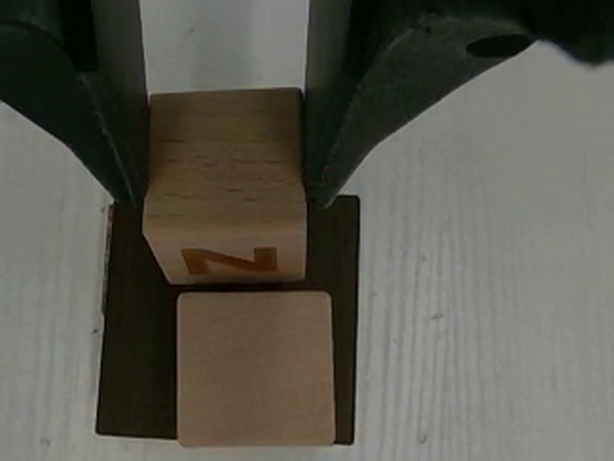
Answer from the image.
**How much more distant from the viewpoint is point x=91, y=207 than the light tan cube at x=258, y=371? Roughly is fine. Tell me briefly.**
My estimate is 6 cm.

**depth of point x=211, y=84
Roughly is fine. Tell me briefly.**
22 cm from the camera.

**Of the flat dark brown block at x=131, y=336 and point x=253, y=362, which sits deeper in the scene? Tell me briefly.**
I think the flat dark brown block at x=131, y=336.

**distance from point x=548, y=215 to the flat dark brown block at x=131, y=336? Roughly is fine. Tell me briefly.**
Roughly 12 cm.

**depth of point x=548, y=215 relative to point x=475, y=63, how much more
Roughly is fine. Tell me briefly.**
Approximately 13 cm.

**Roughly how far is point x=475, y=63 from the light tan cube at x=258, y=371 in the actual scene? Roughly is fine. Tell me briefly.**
Looks like 8 cm.

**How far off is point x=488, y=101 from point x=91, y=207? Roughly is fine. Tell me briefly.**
About 12 cm apart.

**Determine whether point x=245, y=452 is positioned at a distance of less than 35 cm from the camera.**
yes

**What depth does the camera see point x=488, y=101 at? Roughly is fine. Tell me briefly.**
22 cm.

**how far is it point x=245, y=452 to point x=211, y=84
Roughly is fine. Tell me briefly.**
Somewhere around 10 cm.

